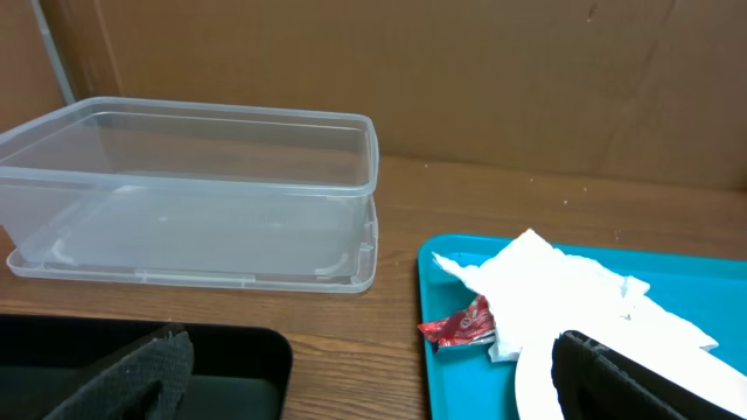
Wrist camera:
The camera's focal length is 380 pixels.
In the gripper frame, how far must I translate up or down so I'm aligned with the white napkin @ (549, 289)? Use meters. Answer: 0.137 meters down
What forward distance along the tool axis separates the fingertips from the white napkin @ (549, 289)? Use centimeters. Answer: 19.8 centimeters
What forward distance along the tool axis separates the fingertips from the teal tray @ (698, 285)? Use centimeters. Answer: 24.4 centimeters
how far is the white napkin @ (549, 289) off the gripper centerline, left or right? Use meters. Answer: 0.153 meters to the right
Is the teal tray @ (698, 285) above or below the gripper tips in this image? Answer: above
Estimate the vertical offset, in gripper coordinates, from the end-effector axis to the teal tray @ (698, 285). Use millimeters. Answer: 167 millimeters down
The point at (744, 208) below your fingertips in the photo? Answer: no
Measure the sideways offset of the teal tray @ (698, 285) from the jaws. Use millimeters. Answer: 333 millimeters to the right
